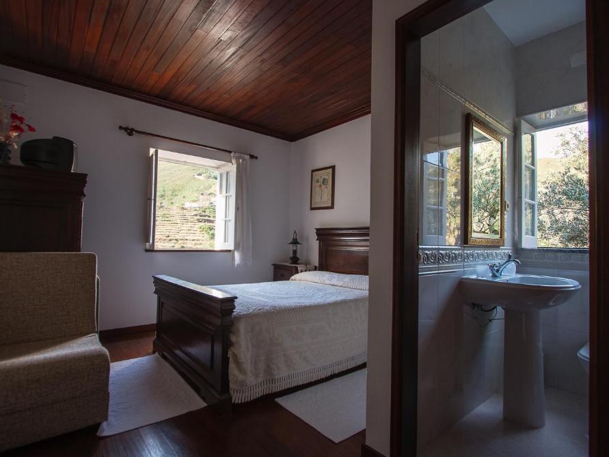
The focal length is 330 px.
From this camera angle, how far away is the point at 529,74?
2711mm

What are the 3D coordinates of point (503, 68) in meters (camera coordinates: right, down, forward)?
(1.58, -1.28, 2.60)

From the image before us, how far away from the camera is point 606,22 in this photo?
0.94 meters

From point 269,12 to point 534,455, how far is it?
303 cm

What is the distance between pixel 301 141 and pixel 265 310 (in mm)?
3341

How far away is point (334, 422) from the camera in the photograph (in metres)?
1.90

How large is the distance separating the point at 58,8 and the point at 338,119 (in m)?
2.88

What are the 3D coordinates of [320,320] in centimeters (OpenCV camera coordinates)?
(12, 67, 239)

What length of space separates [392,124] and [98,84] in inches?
130

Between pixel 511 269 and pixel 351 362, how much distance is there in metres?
1.42

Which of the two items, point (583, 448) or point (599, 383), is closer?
point (599, 383)

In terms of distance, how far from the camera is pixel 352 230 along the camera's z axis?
3.88m

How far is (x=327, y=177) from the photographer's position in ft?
14.6

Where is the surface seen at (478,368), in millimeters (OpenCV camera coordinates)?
(1128, 904, 2115)

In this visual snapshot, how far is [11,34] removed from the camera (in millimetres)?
2660

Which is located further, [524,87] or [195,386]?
[524,87]

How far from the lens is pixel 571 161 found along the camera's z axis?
254cm

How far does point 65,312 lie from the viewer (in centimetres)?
206

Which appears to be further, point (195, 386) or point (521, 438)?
point (195, 386)

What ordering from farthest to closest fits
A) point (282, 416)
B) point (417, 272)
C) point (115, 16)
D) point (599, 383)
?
point (115, 16)
point (282, 416)
point (417, 272)
point (599, 383)

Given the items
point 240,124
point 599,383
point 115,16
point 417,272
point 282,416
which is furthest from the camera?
point 240,124

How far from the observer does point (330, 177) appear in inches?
174

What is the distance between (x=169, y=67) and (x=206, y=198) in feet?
5.81
